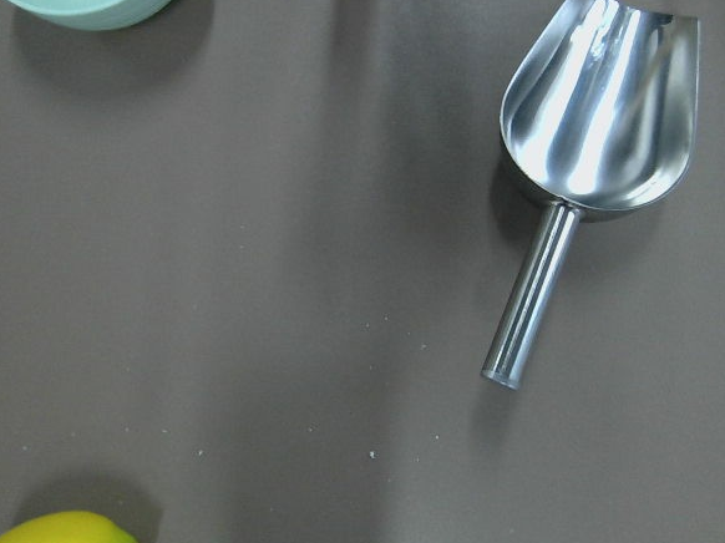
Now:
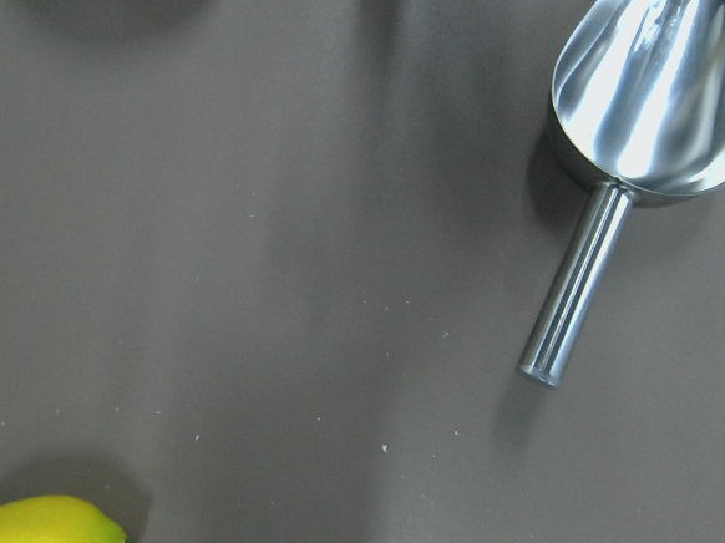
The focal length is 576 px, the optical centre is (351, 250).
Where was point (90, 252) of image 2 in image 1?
[97, 288]
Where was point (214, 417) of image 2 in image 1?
[215, 434]
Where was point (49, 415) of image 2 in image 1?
[66, 438]
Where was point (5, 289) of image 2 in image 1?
[23, 325]
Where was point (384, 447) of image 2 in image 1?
[371, 454]
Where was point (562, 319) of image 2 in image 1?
[518, 327]
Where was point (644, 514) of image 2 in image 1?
[615, 506]
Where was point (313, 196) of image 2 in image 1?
[296, 226]
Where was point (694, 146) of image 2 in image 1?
[636, 162]
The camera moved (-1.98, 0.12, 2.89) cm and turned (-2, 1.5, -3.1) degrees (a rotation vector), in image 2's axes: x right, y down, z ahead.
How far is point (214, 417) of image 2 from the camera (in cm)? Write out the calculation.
Same point in image 1: (215, 434)
Lens distortion: small
Without the rotation = (215, 434) rotated by (2, -1.5, 3.1) degrees = (191, 405)
Shift in x = 191 − 214 = -23 px
Pixels from centre = 191 − 351 = -160 px
Depth = (focal length × move right − pixels from centre × move ahead) / shift = (576 × (-1.98) − (-160) × 2.89) / (-23) = (-1140.48 − (-462.4)) / (-23) = -678.08 / (-23) = 29.5 cm
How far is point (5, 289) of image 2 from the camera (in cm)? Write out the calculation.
Same point in image 1: (23, 325)
Lens distortion: small
Without the rotation = (23, 325) rotated by (2, -1.5, 3.1) degrees = (1, 287)
Shift in x = 1 − 5 = -4 px, too small to triangulate
Depth ≈ 31.7 cm
